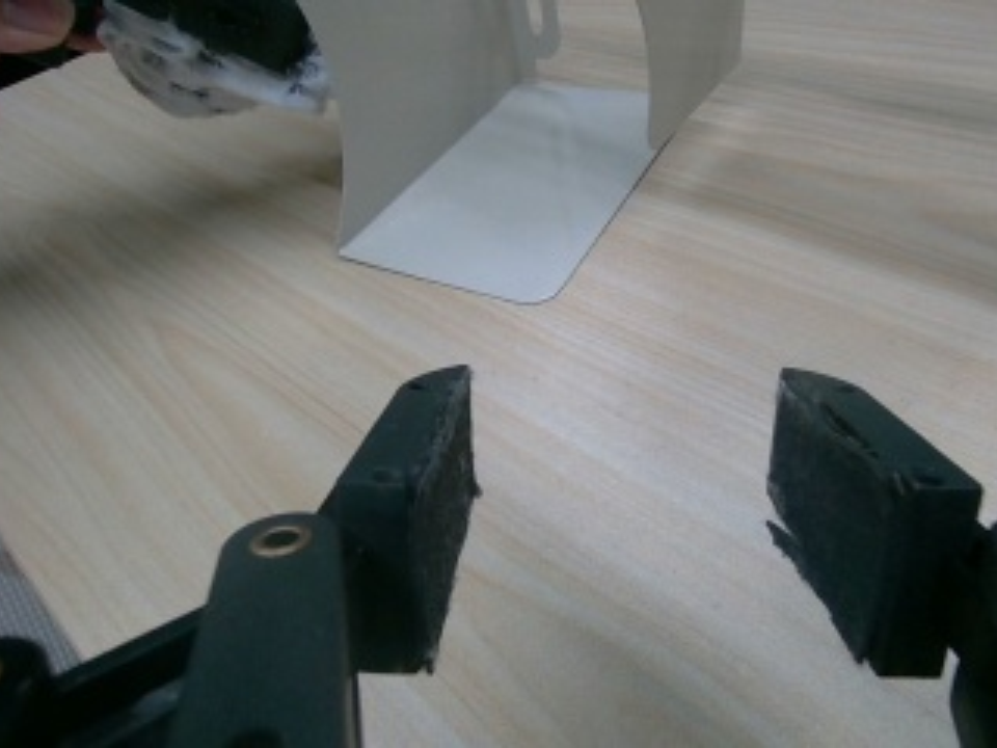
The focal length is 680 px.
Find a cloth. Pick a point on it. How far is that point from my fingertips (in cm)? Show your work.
Where the fingertips would meet: at (616, 413), depth ≈ 11.2 cm
Cloth: at (204, 85), depth ≈ 23.8 cm
Forward = object depth - fingertip depth = 23.8 - 11.2 = 12.6 cm
Right of the fingertips ≈ -13.6 cm
Down from the fingertips ≈ -10.8 cm
Straight-line distance = √(forward² + right² + down²) = √(12.6² + (-13.6)² + (-10.8)²) = 21.5 cm
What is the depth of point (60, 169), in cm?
32.0
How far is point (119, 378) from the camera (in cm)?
21.2
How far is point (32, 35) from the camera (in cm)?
19.7
